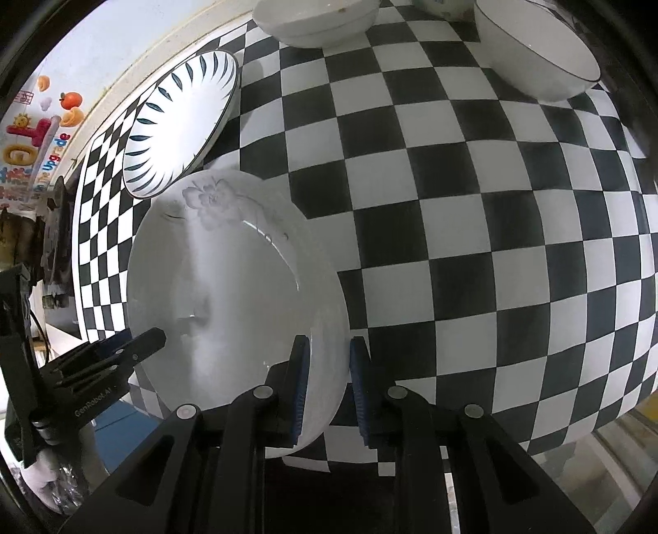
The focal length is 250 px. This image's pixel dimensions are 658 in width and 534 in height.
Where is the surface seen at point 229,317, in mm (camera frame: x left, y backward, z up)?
(73, -176, -28)

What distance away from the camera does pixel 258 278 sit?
6.41 inches

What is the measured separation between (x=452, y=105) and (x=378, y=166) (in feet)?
0.266

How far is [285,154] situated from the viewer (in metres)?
0.179

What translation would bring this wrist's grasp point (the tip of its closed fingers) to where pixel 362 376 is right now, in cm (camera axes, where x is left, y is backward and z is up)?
(-1.2, 4.1, 0.1)

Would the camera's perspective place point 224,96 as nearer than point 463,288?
No

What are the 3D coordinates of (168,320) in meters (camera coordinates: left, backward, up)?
(0.137, -0.187, -0.036)

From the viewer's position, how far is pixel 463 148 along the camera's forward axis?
0.464 feet

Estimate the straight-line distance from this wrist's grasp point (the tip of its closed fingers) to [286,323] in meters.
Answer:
0.039

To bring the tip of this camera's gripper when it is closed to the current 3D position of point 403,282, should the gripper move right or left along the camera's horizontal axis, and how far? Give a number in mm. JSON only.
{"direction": "right", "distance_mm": 48}

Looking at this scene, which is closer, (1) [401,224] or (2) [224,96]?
(1) [401,224]

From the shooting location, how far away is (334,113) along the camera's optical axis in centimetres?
16.6

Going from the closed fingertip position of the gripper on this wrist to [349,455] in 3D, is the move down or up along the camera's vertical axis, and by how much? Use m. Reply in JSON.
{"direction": "down", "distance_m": 0.110}

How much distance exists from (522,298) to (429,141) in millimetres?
126

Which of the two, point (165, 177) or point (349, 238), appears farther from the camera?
point (165, 177)

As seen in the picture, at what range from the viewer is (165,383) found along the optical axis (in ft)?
0.571

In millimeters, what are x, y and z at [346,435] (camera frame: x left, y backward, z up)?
(-15, -174, -123)

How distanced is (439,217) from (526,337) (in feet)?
0.347

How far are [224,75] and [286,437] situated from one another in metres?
0.312

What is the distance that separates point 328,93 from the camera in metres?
0.167

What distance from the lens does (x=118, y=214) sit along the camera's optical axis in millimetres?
253

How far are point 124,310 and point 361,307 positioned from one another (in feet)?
0.993

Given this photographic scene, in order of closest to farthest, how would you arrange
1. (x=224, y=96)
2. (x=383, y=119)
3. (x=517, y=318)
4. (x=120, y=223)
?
(x=517, y=318), (x=383, y=119), (x=224, y=96), (x=120, y=223)

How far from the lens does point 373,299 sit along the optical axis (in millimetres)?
165

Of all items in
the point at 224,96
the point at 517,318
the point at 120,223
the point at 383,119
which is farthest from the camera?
the point at 120,223

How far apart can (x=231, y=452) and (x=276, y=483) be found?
22.3 cm

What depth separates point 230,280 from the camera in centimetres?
17.1
